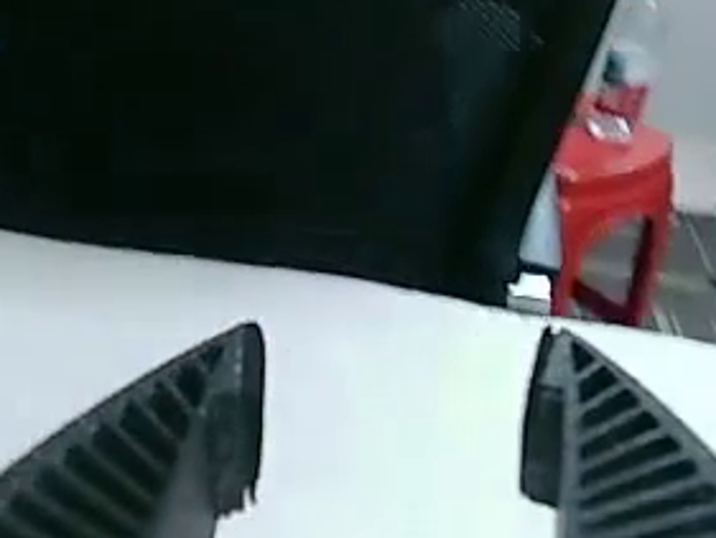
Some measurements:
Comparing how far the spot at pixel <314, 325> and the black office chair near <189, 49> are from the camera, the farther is the black office chair near <189, 49>.
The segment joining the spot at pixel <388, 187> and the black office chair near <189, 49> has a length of 150 mm.
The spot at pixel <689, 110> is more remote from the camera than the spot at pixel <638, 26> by 815 mm.
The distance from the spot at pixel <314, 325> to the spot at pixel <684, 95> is 1846 mm.
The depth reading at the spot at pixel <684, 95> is 2177 mm.
